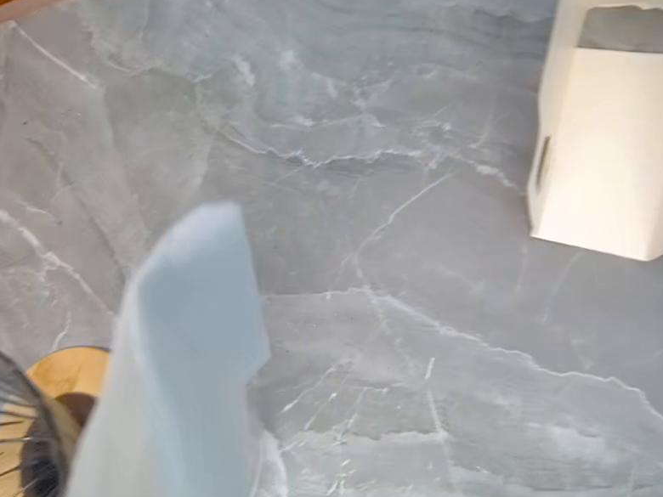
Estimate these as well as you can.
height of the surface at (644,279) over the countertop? 0.0 inches
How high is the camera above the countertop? 13.4 inches
